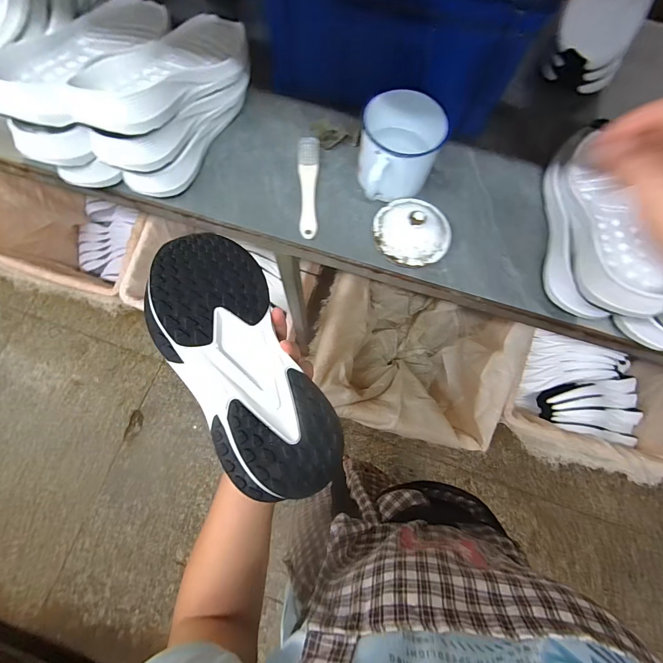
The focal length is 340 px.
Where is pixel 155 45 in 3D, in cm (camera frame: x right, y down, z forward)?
(-22.8, -37.1, 44.2)

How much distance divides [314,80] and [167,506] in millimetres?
1383

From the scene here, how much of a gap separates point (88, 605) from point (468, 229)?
162.2 cm

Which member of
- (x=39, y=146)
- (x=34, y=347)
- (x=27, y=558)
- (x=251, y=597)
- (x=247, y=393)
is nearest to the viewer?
(x=247, y=393)

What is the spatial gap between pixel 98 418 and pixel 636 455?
1.720 m

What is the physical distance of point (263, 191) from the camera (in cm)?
48.6

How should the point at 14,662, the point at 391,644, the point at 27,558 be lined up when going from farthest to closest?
the point at 27,558
the point at 14,662
the point at 391,644

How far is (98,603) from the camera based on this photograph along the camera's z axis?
1.154m

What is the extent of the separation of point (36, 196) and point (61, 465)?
95.3 centimetres

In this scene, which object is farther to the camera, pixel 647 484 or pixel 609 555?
pixel 609 555

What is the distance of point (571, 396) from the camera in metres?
0.919

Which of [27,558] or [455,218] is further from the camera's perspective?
[27,558]

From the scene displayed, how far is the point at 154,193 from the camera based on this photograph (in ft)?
1.516

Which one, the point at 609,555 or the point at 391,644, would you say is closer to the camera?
the point at 391,644

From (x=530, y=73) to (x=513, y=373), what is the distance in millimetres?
592

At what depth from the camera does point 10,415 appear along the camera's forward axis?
4.348ft

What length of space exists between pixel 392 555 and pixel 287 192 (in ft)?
1.464

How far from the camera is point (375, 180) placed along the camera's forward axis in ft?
1.351

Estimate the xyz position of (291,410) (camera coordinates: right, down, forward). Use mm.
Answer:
(-36, 70, 305)

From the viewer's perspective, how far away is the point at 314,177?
48.3 centimetres

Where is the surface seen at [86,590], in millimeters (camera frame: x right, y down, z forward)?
(-839, 888, 1169)

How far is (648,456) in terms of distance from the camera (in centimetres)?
83.6

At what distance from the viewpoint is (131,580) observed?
3.862ft
